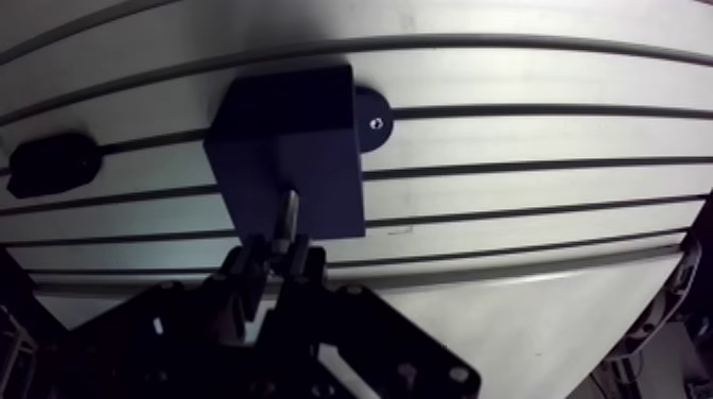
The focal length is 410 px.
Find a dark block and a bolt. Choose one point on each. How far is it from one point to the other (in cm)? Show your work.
Dark block: pixel (280, 144), depth: about 18.9 cm
Bolt: pixel (377, 122), depth: about 25.0 cm
Difference across the image: about 5.5 cm
Depth difference = 25.0 - 18.9 = 6.1 cm
Distance = sqrt(difference across the image^2 + depth difference^2) = sqrt(5.5^2 + 6.1^2) = 8.2 cm
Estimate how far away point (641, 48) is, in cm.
21.7
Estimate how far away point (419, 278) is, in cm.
37.8
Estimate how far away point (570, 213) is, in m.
0.32
